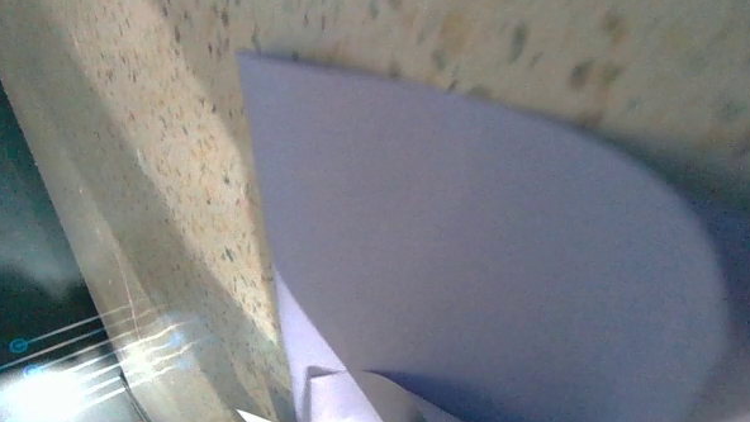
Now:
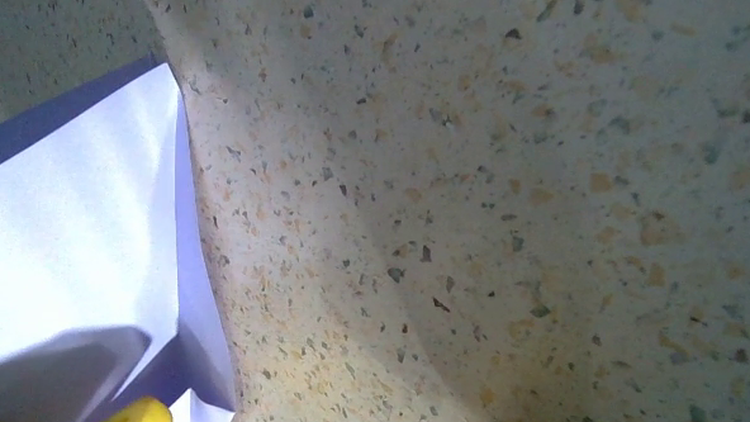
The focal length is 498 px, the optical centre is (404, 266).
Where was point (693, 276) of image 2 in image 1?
out of view
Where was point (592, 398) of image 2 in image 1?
out of view
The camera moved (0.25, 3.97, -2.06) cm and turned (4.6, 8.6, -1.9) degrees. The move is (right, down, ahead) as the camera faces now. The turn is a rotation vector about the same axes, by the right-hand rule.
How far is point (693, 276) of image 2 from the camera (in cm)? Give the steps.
Match in image 1: out of view, so can't triangulate
Depth ~ 6.4 cm
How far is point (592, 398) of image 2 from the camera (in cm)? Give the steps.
Match in image 1: out of view, so can't triangulate
Depth ~ 7.9 cm
